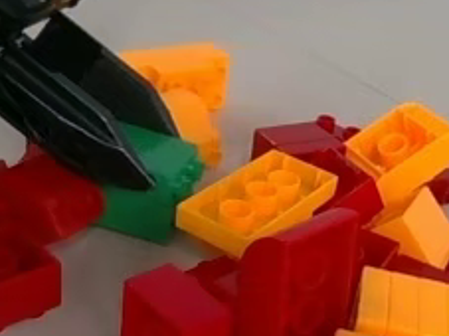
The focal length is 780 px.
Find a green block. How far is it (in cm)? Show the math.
Position in the image: (131, 212)
Edges: (136, 235), (166, 135)
Apparent span = √((166 − 136)² + (235 − 135)²) = 104 px
True span ≈ 4.1 cm
Distance from the camera = focal length × true span / apparent span = 780 × 4.1 / 104 = 30.7 cm
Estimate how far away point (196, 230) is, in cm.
28.3
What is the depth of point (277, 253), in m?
0.223
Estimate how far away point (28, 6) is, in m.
0.270
